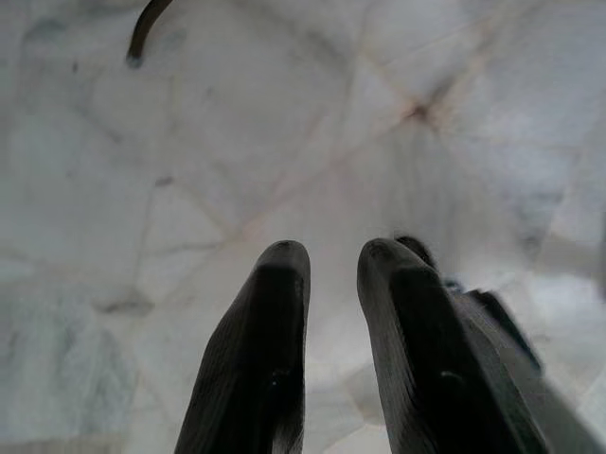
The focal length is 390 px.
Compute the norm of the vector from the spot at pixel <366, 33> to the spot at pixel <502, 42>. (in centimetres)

The actual distance between the spot at pixel <366, 33> and the spot at pixel <502, 42> is close to 22.2 centimetres.

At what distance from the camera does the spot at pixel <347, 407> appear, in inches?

From the lens, the spot at pixel <347, 407> is about 26.9 inches away.

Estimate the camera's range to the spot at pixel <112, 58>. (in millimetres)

From where the picture was taken, the spot at pixel <112, 58> is about 825 millimetres away.

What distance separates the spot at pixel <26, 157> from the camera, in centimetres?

From the viewpoint of this photo, the spot at pixel <26, 157> is 84.9 centimetres away.

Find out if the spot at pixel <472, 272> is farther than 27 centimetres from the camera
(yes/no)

yes

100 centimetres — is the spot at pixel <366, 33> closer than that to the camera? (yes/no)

yes

